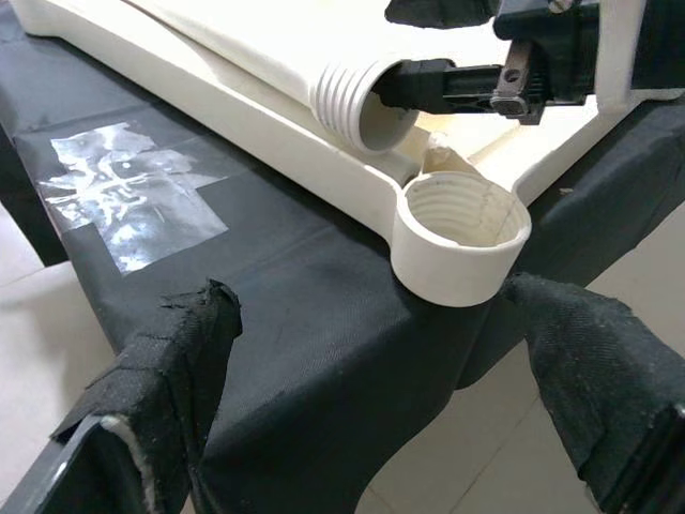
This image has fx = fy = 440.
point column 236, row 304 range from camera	4 inches
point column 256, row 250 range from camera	10 inches
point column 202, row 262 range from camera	10 inches
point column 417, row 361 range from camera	10 inches
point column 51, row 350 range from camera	37 inches
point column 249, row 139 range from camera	11 inches
